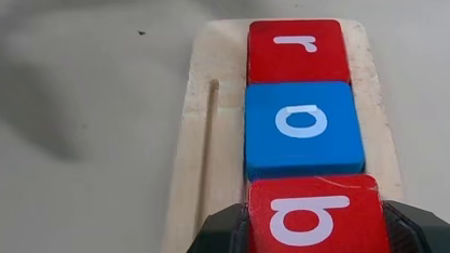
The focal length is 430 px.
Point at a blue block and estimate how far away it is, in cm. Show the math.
Location: (302, 123)
Endpoints: (245, 132), (359, 125)
Size in pixels = √((359 - 245)² + (132 - 125)²) = 114 px
Physical size ≈ 3.1 cm
Distance from the camera = focal length × physical size / size in pixels = 430 × 3.1 / 114 = 11.7 cm
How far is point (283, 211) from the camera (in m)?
0.093
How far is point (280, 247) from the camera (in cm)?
8.9
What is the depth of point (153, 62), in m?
0.147
